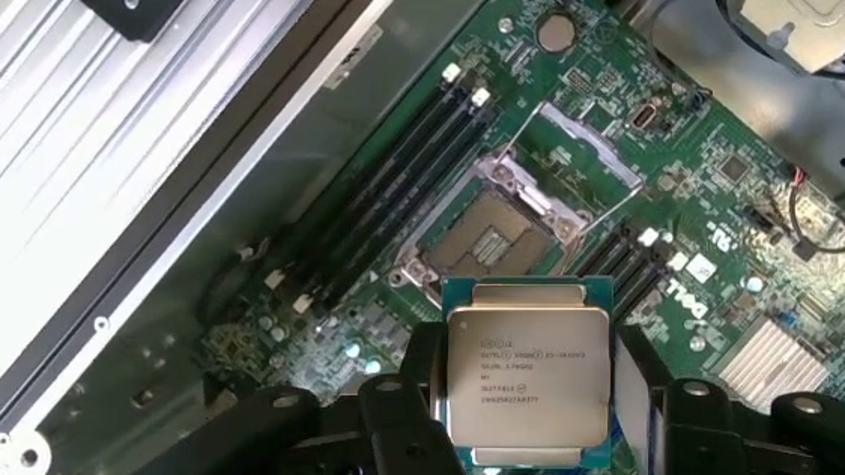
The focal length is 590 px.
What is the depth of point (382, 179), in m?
0.328
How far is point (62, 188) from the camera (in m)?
0.367
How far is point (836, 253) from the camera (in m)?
0.318
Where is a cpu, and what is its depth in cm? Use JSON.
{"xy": [526, 385], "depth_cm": 13.5}
